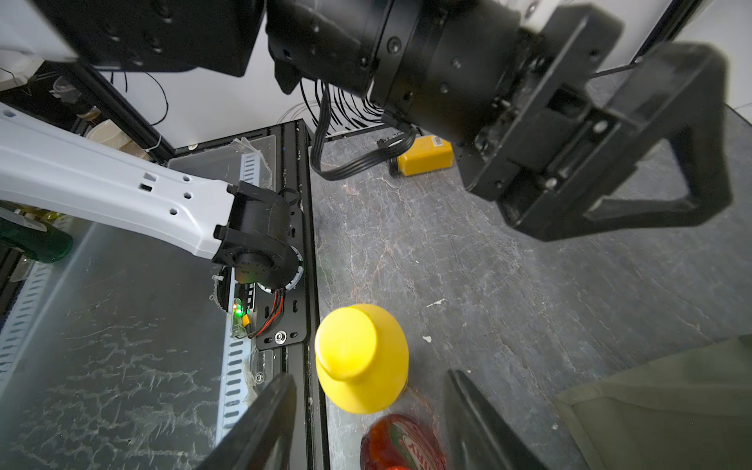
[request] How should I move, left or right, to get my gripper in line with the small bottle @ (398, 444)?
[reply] Right!
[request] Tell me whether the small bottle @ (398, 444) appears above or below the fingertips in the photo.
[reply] The small bottle @ (398, 444) appears below the fingertips in the photo.
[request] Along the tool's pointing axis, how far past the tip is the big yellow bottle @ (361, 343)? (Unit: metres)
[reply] Looks like 0.017 metres.
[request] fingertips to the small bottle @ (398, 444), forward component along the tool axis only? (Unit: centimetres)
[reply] Close to 4.4 centimetres.
